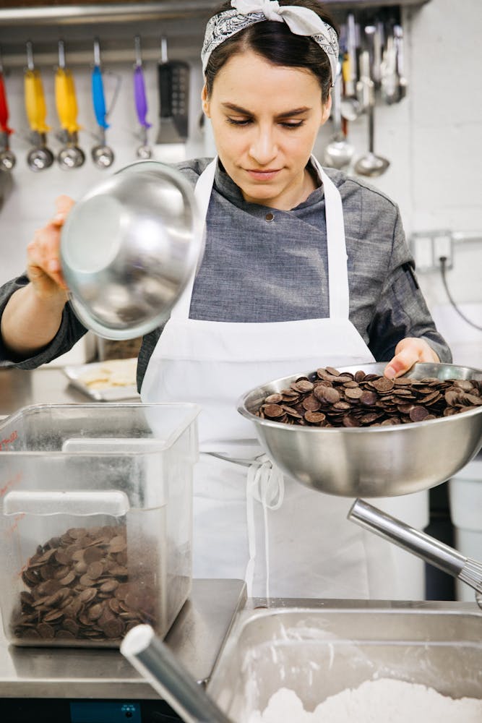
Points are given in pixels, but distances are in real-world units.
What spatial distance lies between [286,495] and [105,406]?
1.40 ft

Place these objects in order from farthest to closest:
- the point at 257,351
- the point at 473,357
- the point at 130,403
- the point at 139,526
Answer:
the point at 473,357 > the point at 257,351 > the point at 130,403 > the point at 139,526

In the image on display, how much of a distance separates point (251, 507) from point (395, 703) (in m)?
0.39

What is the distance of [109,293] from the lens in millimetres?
817

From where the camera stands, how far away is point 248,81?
1167mm

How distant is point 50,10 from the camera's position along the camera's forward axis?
7.83 ft

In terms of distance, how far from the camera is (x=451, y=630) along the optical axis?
953mm

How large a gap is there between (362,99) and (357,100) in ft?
0.07

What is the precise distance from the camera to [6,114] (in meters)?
2.61

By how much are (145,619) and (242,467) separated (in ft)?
1.50

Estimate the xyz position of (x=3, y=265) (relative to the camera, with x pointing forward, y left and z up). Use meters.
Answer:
(2.85, 0.92, 0.37)

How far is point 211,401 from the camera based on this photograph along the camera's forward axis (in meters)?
1.34

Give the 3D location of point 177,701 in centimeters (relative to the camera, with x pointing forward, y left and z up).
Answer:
(62, 5, -28)

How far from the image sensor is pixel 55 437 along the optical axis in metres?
1.06

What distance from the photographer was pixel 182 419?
105 centimetres

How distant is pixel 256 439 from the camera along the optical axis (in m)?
1.33

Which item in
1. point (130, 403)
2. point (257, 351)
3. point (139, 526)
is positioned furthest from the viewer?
point (257, 351)

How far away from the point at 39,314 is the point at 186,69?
1736mm

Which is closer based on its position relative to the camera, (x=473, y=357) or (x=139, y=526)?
(x=139, y=526)

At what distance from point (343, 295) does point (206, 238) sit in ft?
0.91

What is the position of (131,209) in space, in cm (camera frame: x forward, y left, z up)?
(82, 12, 17)

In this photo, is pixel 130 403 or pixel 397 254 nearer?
pixel 130 403

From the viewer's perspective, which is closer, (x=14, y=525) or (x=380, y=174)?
(x=14, y=525)
